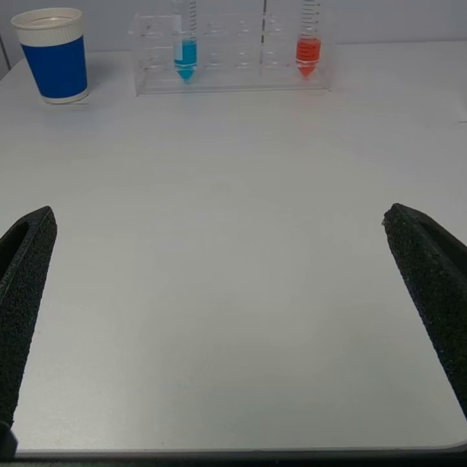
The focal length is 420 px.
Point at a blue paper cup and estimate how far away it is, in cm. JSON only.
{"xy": [50, 28], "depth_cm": 45.1}
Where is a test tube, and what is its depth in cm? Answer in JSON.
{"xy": [186, 43], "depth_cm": 50.5}
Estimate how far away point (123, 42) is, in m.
0.65
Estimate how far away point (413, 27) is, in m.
0.63
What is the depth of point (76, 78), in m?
0.50
